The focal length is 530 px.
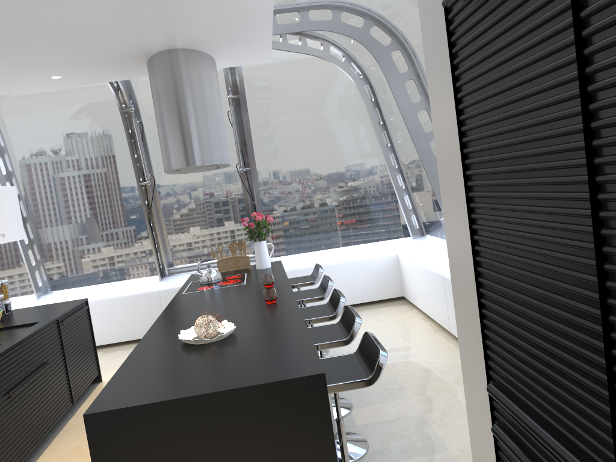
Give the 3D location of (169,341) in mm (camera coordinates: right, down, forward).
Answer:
(-811, 652, 3135)

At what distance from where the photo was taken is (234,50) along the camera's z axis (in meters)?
4.65

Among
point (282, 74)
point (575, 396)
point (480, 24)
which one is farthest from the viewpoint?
point (282, 74)

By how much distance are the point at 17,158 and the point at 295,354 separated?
531cm

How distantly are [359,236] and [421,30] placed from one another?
5636mm

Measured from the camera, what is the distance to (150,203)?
21.5 feet

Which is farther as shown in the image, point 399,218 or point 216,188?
point 399,218

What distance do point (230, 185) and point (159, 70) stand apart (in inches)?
100

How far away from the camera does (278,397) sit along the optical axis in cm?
225

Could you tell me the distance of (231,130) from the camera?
6.59 meters

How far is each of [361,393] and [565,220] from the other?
335cm

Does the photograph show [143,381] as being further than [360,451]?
No

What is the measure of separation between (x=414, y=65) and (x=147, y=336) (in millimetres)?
3336

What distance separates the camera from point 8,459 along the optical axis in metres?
3.37

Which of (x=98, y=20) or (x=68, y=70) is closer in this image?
(x=98, y=20)

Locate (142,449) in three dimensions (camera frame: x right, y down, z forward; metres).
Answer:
(-0.68, 0.91, 2.21)

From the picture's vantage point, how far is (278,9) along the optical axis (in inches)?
187

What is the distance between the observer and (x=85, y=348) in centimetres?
503

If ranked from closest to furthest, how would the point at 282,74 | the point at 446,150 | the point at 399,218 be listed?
1. the point at 446,150
2. the point at 282,74
3. the point at 399,218

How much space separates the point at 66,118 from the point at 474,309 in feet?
19.5

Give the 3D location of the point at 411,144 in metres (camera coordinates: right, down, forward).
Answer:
(1.19, -1.00, 6.15)

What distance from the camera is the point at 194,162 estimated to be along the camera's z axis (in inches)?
174

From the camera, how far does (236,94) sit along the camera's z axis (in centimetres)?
639
